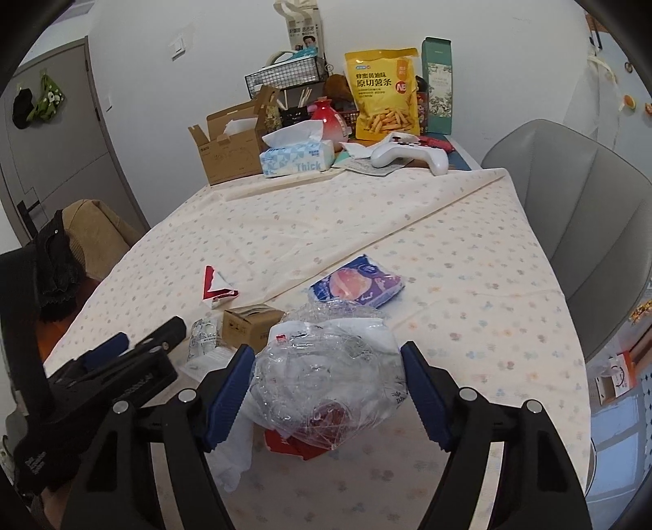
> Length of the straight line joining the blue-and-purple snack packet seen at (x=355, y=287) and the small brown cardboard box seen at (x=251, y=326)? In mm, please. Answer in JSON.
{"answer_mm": 92}
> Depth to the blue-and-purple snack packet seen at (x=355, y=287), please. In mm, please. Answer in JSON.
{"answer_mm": 210}
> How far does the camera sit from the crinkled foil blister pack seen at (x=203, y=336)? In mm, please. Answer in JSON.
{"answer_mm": 188}
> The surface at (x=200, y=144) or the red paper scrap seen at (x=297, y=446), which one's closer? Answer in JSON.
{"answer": "red paper scrap seen at (x=297, y=446)"}
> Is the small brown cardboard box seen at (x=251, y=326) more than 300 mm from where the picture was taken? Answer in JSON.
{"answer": false}
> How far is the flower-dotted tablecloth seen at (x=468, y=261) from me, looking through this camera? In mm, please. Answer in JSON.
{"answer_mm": 240}
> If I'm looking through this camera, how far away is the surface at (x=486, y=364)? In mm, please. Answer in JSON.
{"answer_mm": 159}
